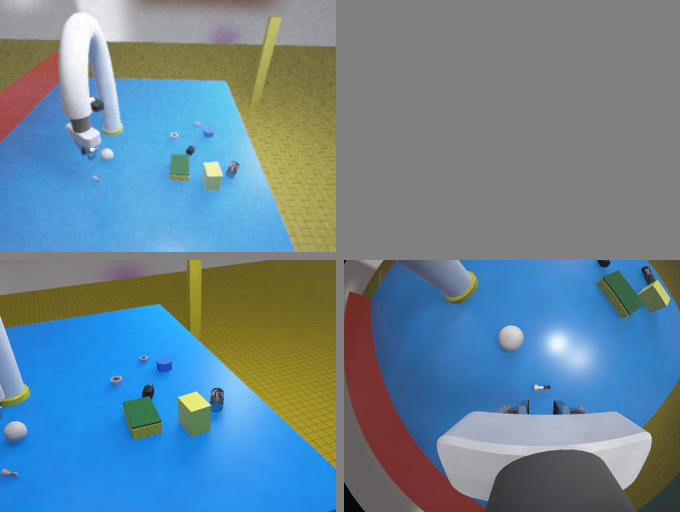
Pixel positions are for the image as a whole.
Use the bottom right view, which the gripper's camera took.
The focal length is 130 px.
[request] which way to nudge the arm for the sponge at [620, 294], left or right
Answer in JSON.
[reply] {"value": "right"}
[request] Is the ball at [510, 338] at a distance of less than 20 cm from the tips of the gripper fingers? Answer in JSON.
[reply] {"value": true}
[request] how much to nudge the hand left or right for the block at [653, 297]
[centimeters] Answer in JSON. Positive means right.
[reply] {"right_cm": 30.2}
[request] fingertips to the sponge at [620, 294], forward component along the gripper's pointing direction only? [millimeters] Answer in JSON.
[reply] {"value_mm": 84}
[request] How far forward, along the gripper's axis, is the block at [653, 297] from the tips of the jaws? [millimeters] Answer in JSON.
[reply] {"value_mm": 73}
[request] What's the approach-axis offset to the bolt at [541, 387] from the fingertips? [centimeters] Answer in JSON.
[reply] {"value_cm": 10.7}
